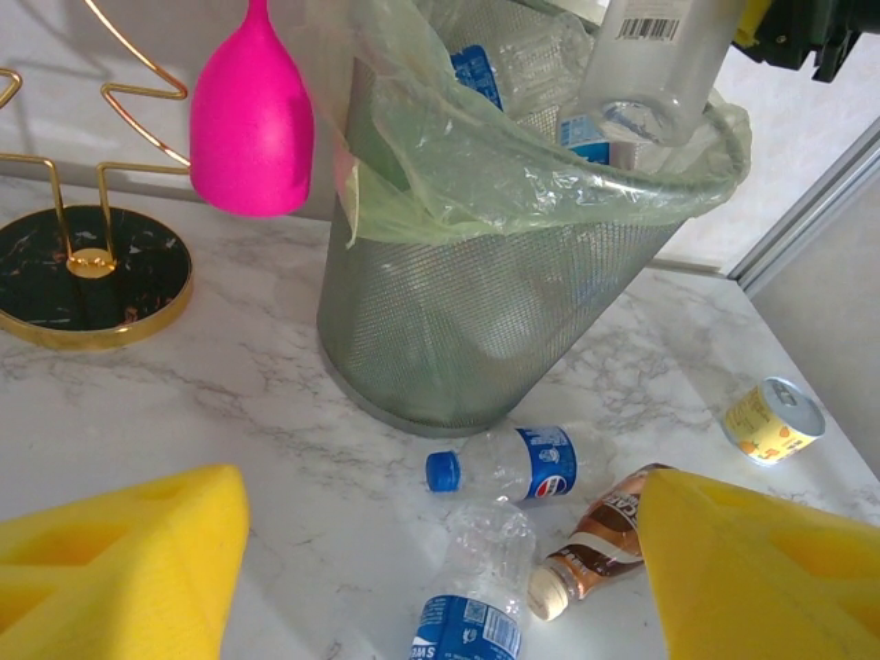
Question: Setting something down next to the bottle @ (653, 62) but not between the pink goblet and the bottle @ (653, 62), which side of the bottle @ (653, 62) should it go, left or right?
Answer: Right.

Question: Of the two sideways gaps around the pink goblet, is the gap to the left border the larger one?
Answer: No.

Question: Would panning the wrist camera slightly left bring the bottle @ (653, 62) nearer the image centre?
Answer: No.

